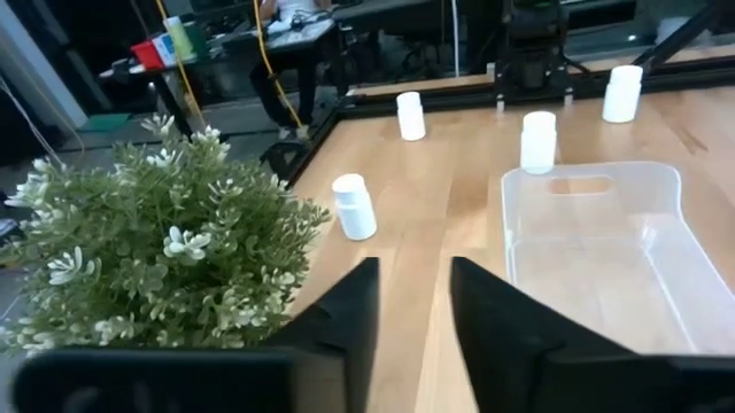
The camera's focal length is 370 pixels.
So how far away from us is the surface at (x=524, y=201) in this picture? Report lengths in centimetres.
36.9 cm from the camera.
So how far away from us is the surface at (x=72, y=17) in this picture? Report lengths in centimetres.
345.8 cm from the camera.
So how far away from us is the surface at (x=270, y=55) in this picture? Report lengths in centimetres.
215.4 cm from the camera.
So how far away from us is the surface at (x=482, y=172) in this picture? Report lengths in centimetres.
51.5 cm from the camera.
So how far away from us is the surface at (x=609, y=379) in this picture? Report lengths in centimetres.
4.1 cm from the camera.
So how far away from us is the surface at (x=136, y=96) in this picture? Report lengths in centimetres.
392.2 cm from the camera.
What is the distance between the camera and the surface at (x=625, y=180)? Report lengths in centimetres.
Estimated at 33.6 cm.
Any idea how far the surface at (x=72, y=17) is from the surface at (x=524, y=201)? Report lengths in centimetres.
The distance is about 463.6 cm.
